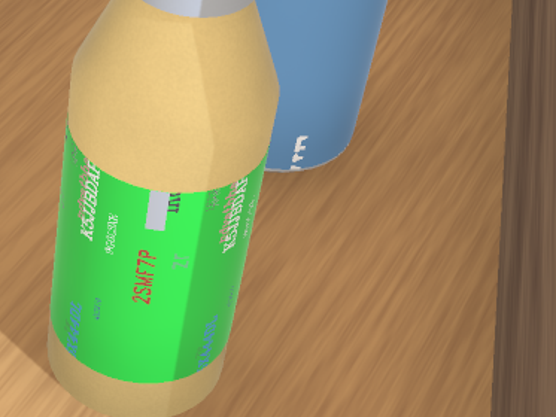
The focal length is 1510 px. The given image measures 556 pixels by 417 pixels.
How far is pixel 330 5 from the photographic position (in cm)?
41.8

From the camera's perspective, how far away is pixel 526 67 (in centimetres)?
48.1

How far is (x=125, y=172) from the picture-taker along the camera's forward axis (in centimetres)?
33.0

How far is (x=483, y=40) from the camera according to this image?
53.3 cm

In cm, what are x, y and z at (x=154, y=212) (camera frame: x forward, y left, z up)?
(33.6, 2.8, -0.1)

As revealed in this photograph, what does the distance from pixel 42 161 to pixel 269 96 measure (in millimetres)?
137

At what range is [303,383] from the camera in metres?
0.406

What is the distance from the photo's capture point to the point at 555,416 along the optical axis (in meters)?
0.328

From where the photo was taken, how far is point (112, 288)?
356mm

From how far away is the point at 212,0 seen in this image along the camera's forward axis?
308 mm

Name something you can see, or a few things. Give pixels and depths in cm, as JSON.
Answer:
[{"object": "bottle", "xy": [163, 160], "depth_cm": 32.6}]

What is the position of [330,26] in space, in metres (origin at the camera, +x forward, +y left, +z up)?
(0.423, -0.015, 0.051)
